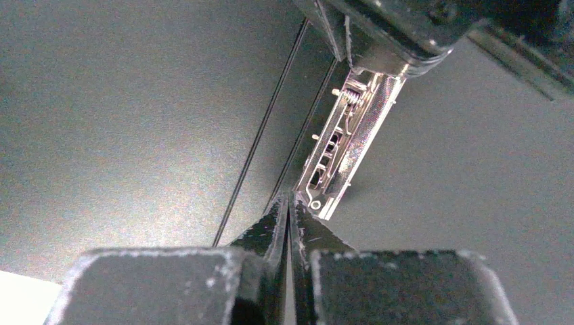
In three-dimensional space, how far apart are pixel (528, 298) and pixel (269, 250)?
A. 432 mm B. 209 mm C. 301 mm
B

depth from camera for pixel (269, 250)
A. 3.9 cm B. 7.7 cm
B

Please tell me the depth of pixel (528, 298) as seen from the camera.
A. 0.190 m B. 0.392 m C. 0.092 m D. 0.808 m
A

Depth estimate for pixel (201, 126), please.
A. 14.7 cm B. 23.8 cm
A

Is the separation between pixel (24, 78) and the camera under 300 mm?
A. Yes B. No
A

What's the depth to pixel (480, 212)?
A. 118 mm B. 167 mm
B

